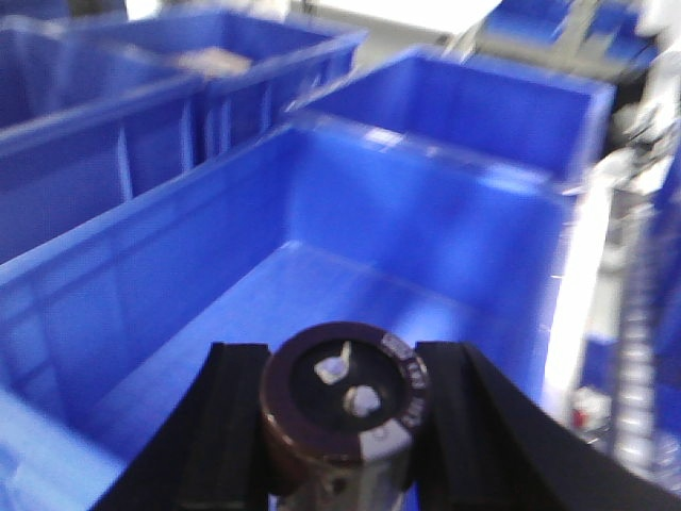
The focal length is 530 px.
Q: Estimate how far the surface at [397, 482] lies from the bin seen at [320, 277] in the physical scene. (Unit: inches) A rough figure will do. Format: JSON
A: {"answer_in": 20}
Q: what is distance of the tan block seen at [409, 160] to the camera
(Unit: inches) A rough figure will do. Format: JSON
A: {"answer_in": null}
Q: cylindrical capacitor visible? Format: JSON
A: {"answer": true}
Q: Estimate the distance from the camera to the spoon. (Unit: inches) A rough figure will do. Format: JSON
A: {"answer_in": null}
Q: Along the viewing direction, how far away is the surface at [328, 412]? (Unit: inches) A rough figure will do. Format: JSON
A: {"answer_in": 3}
